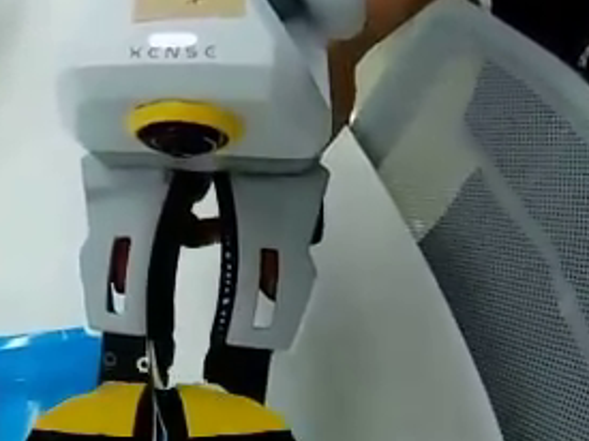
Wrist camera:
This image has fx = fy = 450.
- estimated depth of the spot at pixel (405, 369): 28.9 centimeters.
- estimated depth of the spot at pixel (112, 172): 14.5 centimeters.
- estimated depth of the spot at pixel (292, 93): 9.9 centimeters.
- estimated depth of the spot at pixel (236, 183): 14.9 centimeters.
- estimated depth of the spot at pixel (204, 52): 8.7 centimeters.
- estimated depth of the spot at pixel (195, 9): 8.9 centimeters.
